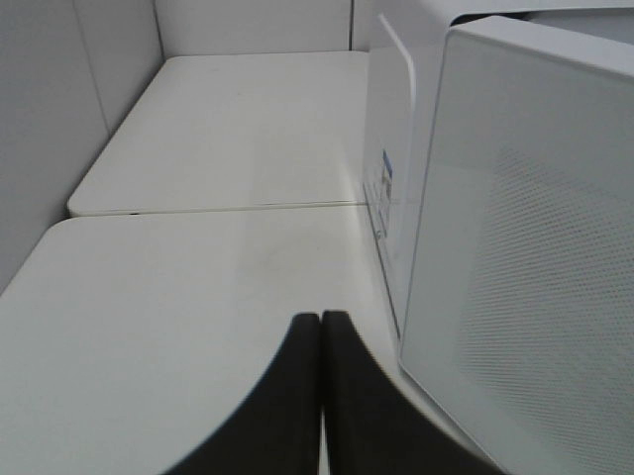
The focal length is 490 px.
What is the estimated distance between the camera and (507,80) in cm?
21.8

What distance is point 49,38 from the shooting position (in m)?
0.554

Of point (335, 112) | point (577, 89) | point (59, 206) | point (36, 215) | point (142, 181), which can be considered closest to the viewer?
point (577, 89)

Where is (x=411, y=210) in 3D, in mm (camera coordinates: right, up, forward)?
(64, 4, 322)

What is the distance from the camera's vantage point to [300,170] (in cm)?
65.7

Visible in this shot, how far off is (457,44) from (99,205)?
1.607 ft

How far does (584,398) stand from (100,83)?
692 millimetres

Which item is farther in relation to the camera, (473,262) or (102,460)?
(102,460)

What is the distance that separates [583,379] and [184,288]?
0.346m

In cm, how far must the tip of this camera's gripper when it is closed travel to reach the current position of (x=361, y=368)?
3.2

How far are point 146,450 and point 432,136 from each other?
280 millimetres

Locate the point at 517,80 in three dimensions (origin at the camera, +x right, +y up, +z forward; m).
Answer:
(0.088, 0.059, 0.213)

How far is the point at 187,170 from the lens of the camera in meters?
0.662

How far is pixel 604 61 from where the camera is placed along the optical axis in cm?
18.4

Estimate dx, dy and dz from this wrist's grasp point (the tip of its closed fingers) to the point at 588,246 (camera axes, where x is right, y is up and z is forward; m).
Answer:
(0.117, 0.018, 0.089)

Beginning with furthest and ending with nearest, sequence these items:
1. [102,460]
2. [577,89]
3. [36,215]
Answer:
[36,215]
[102,460]
[577,89]

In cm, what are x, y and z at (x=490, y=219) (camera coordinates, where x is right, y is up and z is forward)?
(9.0, -0.2, 25.2)

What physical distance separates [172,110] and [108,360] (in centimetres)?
52.8

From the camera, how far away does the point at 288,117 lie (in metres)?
0.800

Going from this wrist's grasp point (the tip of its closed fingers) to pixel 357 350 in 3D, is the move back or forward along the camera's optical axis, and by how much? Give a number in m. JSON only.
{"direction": "back", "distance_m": 0.023}

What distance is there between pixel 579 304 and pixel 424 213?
99 millimetres

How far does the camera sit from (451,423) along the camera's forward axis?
13.86 inches

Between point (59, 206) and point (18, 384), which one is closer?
point (18, 384)

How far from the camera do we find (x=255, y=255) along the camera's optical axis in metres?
0.509

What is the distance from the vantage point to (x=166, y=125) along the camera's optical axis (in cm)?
78.3

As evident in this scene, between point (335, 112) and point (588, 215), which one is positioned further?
point (335, 112)

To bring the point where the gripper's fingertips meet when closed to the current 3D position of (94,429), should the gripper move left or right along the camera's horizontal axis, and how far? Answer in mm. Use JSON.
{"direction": "left", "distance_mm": 156}
